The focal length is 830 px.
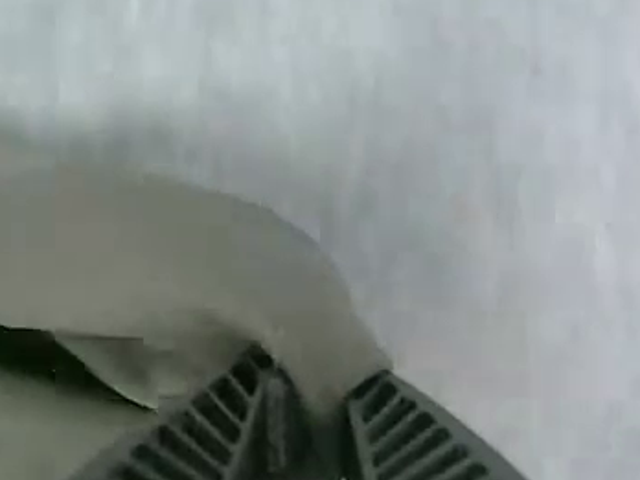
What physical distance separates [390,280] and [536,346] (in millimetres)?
79

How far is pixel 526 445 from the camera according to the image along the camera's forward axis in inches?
14.09

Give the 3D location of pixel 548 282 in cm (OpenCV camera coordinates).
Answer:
(10.4, 1.9, 37.1)

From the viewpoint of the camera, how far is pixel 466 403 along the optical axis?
347mm

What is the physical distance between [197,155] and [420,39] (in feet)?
0.37

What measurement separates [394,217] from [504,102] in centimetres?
8.0

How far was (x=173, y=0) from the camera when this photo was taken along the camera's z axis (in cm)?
30.9

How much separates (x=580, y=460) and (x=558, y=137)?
5.83 inches

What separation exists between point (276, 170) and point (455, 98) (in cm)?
9.1

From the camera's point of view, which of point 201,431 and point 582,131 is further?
point 582,131

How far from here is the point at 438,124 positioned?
13.92 inches

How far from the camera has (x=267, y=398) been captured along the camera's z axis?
0.12 m

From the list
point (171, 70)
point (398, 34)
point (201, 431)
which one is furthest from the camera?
point (398, 34)

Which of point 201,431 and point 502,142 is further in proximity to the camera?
point 502,142

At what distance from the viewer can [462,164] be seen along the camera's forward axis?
35.7 cm

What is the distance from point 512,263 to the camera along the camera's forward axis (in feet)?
1.19

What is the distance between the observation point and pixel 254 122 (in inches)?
12.56

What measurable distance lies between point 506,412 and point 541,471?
31mm

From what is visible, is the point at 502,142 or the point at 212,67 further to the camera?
the point at 502,142

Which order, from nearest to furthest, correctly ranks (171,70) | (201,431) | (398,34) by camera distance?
(201,431)
(171,70)
(398,34)

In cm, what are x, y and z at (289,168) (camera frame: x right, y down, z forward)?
(-1.2, -2.8, 32.3)

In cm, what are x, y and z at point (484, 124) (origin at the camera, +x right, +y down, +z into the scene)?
(7.3, -5.2, 36.4)

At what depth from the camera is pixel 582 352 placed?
0.38 m
